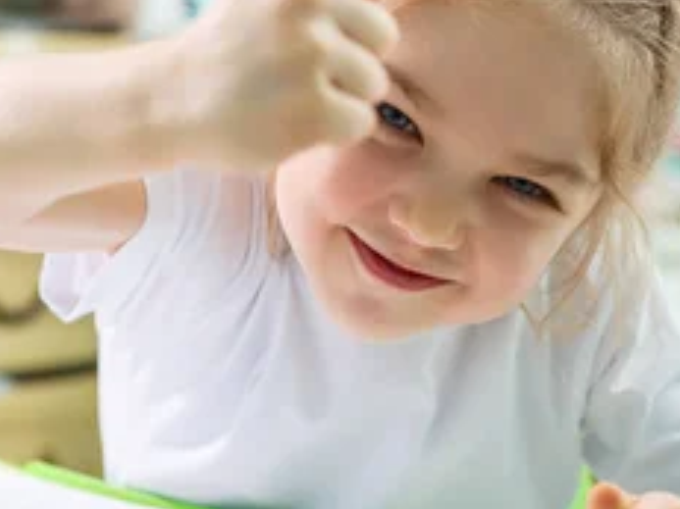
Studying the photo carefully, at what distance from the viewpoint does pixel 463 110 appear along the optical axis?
2.08 feet

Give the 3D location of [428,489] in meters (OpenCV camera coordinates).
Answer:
(0.04, 0.11, 0.79)

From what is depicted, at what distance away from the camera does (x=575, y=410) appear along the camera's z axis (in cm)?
81

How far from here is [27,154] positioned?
57cm

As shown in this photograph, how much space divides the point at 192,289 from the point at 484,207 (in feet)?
0.70

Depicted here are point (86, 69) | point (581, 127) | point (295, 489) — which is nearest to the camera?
point (86, 69)

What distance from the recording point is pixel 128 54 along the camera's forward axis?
0.52 m

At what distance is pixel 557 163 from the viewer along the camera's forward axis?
0.66m

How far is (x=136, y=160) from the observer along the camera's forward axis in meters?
0.52

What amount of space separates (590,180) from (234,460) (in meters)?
0.22

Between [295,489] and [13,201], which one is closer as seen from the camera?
[13,201]

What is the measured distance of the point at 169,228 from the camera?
0.79 metres

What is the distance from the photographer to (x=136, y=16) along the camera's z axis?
2.42 m

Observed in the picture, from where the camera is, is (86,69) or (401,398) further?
(401,398)

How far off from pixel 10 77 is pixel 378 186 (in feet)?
0.47

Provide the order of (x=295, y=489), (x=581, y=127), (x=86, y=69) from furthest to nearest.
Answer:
1. (x=295, y=489)
2. (x=581, y=127)
3. (x=86, y=69)

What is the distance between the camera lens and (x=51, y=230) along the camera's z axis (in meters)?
0.73

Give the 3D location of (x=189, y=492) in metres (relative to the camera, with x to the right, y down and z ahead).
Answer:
(-0.07, 0.11, 0.79)

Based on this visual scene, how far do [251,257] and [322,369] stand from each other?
63mm

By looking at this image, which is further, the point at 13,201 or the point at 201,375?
the point at 201,375

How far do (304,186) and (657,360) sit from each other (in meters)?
0.20

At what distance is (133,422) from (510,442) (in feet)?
0.62

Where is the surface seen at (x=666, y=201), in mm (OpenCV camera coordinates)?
(385, -63, 2056)
